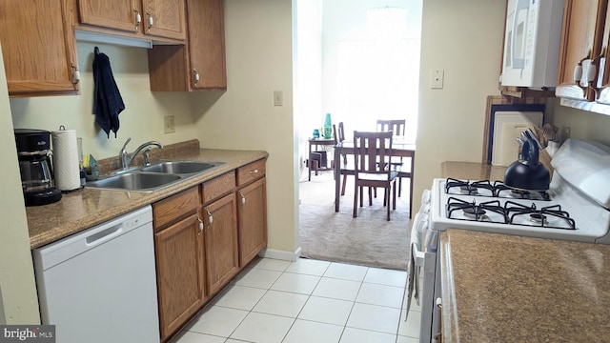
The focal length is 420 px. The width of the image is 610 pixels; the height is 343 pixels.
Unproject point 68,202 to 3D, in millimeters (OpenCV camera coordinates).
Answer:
(-998, 131, 1768)

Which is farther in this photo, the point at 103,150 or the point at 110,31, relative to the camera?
the point at 103,150

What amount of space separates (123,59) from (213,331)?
170 cm

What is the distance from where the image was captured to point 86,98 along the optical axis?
90.1 inches

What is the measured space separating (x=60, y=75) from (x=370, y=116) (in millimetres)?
5202

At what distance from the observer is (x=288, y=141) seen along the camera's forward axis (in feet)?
10.3

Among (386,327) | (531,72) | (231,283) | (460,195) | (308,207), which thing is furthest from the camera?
(308,207)

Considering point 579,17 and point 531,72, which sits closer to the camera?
point 579,17

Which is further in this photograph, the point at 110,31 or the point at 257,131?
the point at 257,131

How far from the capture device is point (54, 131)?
185 centimetres

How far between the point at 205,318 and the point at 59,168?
1184 millimetres

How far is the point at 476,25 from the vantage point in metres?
2.68

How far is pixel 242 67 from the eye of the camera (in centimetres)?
313

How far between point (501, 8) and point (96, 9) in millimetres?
2303

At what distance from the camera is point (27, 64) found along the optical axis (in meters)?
1.63

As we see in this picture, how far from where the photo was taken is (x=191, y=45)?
272 cm

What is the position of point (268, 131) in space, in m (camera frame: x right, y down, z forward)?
(-0.28, -0.31, 3.16)

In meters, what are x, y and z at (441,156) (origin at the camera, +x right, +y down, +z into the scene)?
(0.95, -0.10, 2.90)

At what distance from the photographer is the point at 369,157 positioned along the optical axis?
4.37 meters

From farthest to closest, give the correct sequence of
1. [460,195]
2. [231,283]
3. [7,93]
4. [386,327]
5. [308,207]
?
[308,207], [231,283], [386,327], [460,195], [7,93]

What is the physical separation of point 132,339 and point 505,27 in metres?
2.66

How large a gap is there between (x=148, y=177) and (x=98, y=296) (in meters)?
0.99

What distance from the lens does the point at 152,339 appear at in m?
1.98
